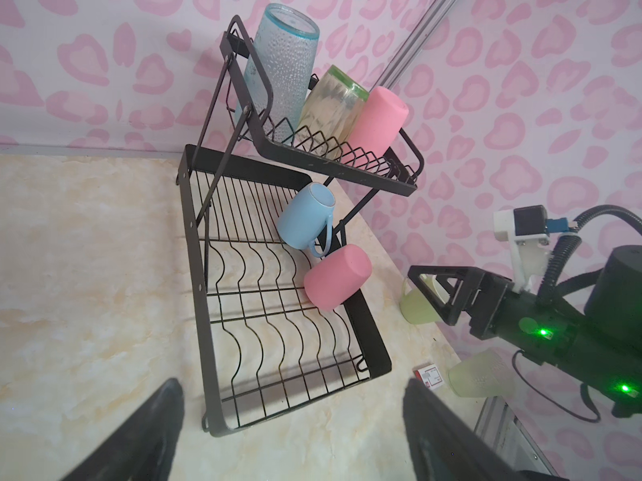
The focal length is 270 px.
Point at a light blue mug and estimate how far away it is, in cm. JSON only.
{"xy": [307, 214], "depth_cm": 47.6}
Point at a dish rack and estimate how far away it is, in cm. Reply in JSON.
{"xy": [286, 353], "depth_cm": 40.0}
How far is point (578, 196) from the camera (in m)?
0.522
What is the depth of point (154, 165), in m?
0.490
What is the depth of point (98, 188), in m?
0.410
